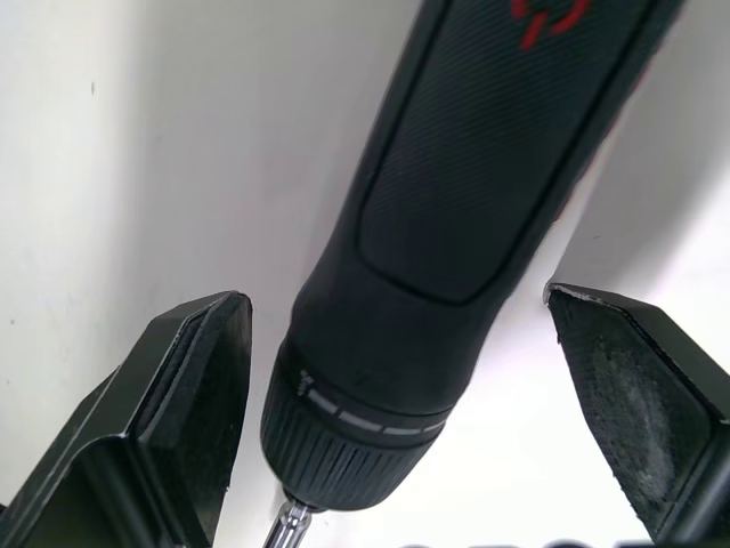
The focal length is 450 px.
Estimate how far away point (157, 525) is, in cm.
6.0
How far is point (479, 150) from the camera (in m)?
0.07
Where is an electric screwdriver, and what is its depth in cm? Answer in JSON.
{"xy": [508, 91], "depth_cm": 6.5}
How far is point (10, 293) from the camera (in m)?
0.15
